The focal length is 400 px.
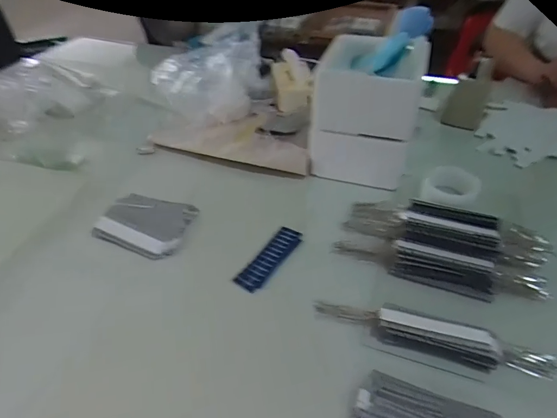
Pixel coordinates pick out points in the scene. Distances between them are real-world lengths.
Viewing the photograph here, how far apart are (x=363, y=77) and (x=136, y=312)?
0.492m

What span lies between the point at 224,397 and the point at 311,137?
0.440m

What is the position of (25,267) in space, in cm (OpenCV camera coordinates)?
(-35.2, 8.1, 56.2)

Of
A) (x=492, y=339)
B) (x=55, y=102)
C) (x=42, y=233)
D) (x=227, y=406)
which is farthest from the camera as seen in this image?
(x=55, y=102)

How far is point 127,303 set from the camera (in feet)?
1.940

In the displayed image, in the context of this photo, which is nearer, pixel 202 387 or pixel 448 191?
pixel 202 387

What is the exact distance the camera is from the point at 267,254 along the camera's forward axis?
616 mm

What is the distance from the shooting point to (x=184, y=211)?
680 millimetres

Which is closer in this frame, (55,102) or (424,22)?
(424,22)

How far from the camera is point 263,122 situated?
2.848 ft

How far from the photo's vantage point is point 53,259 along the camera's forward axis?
58.0 centimetres

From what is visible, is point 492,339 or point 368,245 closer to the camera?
point 492,339

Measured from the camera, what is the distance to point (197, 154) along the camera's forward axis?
838 millimetres

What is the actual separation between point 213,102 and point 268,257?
40.2 centimetres

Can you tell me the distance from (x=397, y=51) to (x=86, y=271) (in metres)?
0.603

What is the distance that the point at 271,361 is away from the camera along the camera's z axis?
54.3cm

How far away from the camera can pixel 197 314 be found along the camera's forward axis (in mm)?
595

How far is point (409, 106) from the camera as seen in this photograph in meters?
0.613

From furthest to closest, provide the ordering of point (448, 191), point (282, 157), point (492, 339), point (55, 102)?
point (55, 102) > point (282, 157) > point (448, 191) > point (492, 339)

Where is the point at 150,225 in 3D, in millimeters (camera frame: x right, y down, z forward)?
(-204, 26, 644)

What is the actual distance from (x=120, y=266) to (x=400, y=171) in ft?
1.569

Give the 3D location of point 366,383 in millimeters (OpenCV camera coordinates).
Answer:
(98, 193, 447)

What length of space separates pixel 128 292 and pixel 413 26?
0.707 meters
